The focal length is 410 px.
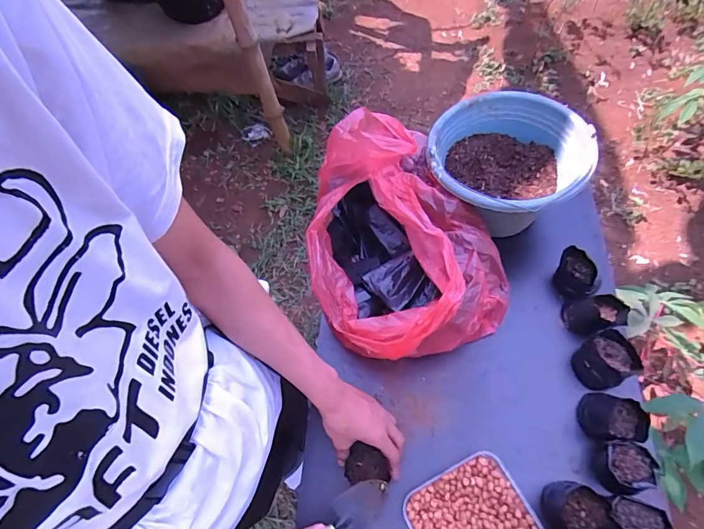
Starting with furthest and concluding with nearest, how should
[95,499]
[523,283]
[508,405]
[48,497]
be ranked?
[523,283] → [508,405] → [95,499] → [48,497]

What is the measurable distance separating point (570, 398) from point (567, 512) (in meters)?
0.182

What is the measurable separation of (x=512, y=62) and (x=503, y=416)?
2079 mm

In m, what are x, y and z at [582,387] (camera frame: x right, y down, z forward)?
(0.366, 0.195, 0.649)

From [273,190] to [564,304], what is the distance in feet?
4.290

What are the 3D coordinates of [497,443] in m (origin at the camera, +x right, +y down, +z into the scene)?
(0.217, 0.266, 0.608)

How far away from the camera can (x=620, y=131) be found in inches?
75.41

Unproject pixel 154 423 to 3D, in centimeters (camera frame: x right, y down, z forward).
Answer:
(-15.3, 12.3, 31.5)

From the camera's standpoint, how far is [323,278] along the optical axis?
2.035 ft

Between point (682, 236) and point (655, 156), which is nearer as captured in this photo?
point (682, 236)

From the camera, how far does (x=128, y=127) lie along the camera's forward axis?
27.8 centimetres

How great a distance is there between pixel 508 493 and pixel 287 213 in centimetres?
133.8

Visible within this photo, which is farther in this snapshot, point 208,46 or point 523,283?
point 208,46

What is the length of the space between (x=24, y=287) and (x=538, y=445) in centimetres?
64.6

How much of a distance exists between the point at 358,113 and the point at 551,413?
0.558 metres

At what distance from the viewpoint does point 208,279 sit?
41.3 centimetres

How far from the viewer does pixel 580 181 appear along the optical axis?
2.000 ft

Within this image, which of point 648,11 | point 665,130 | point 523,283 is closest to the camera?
point 523,283

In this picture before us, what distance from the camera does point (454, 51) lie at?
2157 millimetres

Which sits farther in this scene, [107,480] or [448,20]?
[448,20]

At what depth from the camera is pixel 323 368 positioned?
50.7 centimetres

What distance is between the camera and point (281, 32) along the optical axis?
1574mm

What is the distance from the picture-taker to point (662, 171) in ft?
5.586
